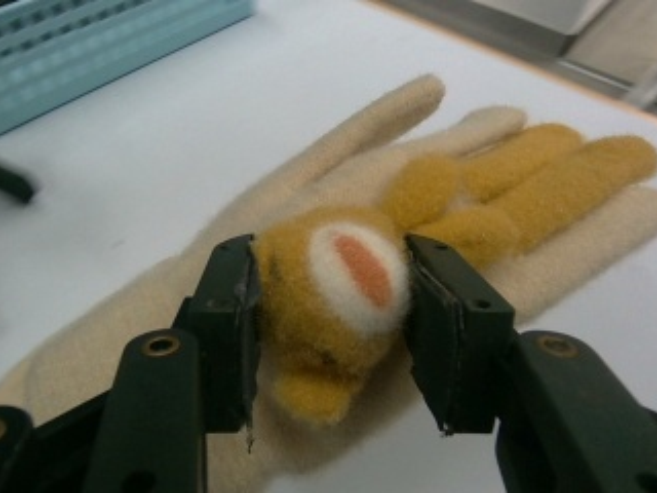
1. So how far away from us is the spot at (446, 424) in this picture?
around 7.9 centimetres
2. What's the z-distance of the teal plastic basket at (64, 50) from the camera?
around 31.8 centimetres
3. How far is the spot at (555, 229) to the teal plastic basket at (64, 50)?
around 35.3 centimetres
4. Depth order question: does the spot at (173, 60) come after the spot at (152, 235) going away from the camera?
yes
